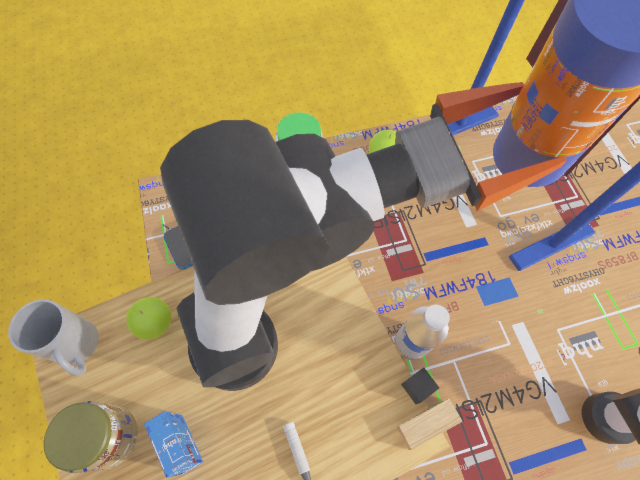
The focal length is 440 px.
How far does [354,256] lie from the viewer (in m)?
0.754

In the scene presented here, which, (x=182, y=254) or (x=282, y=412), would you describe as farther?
(x=182, y=254)

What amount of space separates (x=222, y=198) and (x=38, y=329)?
510mm

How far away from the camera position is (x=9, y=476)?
1331 millimetres

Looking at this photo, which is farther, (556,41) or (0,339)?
(0,339)

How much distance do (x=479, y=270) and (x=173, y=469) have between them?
0.541 metres

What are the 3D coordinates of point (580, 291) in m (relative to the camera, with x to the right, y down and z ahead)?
(0.430, 0.085, 0.734)

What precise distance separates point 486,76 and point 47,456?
83.1 cm

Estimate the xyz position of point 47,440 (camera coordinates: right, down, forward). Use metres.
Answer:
(-0.329, 0.242, 0.538)

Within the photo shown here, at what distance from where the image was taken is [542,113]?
1.333 feet

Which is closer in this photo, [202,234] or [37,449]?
[202,234]

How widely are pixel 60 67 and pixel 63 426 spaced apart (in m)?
1.974

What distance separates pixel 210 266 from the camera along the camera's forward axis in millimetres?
300

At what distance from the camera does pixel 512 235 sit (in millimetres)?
775

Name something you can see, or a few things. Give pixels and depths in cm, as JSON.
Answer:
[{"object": "cube", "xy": [420, 386], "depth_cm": 63.2}, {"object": "box", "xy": [173, 443], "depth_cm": 55.0}]

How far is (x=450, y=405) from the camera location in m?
0.633

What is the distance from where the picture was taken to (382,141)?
78.2 centimetres

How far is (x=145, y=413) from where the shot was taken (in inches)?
25.39
